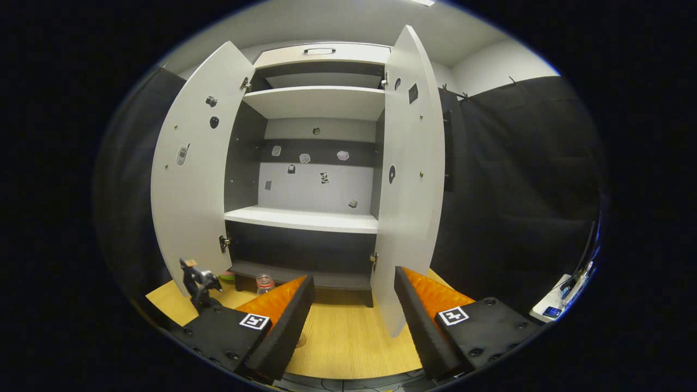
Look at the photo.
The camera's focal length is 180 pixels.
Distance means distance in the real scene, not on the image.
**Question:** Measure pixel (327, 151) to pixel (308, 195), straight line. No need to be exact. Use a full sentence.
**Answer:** The segment joining pixel (327, 151) and pixel (308, 195) has a length of 24 cm.

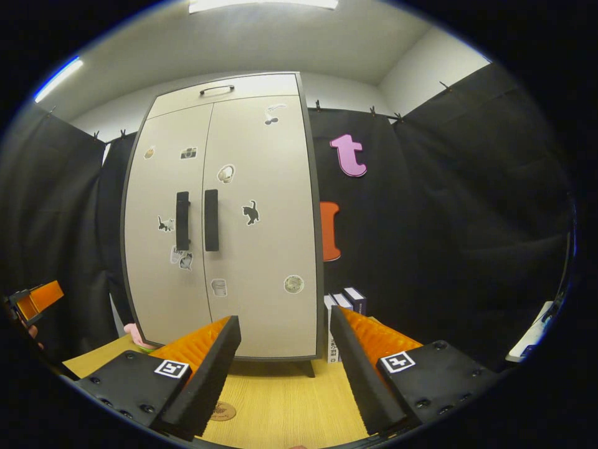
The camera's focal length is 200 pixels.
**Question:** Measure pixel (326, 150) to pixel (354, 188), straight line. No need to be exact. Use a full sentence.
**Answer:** The segment joining pixel (326, 150) and pixel (354, 188) has a length of 29 cm.

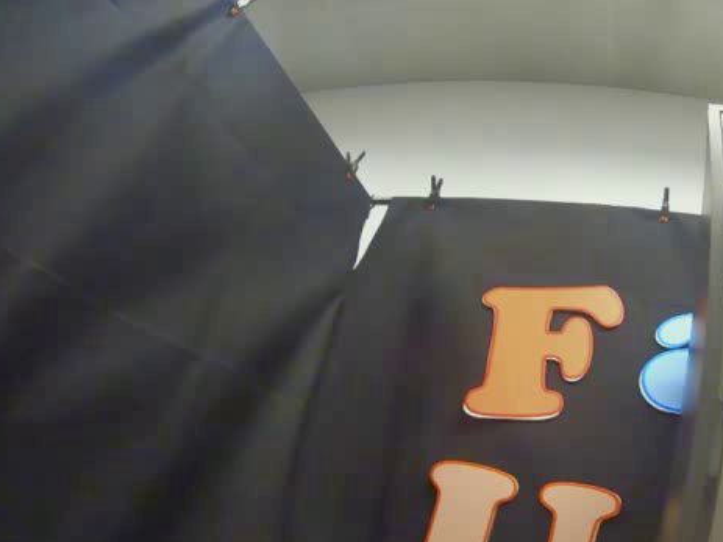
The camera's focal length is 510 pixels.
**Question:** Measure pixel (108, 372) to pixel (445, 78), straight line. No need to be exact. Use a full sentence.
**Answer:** The segment joining pixel (108, 372) and pixel (445, 78) has a length of 142 cm.

